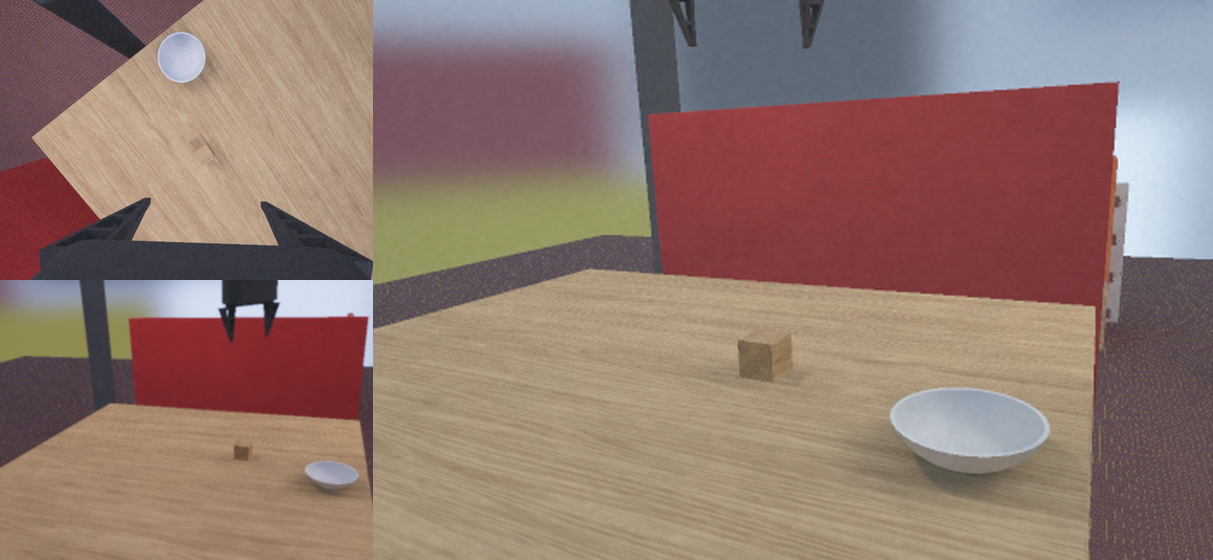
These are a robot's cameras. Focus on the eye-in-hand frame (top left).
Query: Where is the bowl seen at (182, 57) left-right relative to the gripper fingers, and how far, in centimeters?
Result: Left by 5.2cm
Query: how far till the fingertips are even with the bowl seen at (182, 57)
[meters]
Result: 0.257m
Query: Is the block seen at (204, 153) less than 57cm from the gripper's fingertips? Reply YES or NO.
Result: YES
